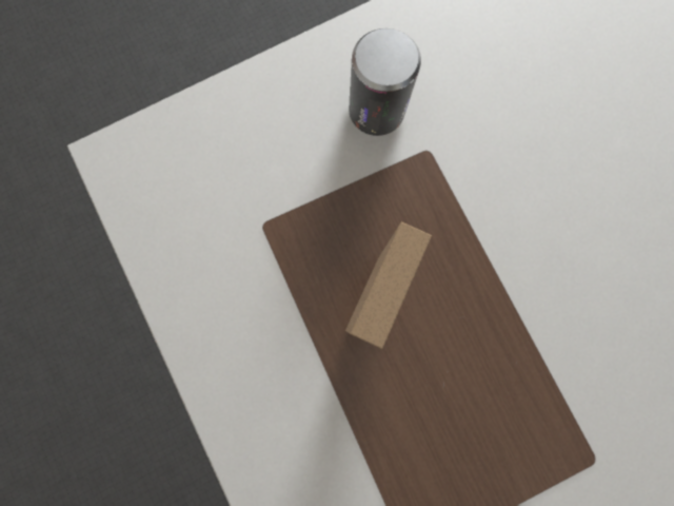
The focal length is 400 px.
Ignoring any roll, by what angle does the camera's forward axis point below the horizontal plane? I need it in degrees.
80
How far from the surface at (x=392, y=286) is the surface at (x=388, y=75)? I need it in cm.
23.7
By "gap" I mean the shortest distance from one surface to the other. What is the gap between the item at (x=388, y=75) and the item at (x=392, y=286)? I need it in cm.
15.9
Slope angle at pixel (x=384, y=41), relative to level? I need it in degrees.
0
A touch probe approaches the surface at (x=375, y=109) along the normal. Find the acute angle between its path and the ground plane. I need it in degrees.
0
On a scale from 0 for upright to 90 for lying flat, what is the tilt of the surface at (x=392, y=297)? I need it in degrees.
90
